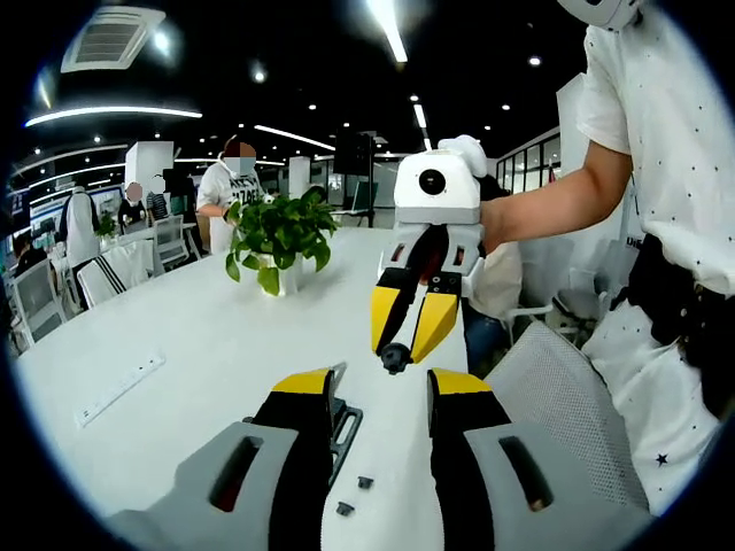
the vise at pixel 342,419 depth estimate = 29.0 cm
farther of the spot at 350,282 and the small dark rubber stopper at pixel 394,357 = The spot at 350,282
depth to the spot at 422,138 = 492.9 cm
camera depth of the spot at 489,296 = 102.6 cm
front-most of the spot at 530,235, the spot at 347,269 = The spot at 530,235
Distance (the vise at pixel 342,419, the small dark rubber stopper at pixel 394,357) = 22.6 cm
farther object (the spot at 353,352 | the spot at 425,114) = The spot at 425,114
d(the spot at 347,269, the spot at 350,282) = 15.2 cm
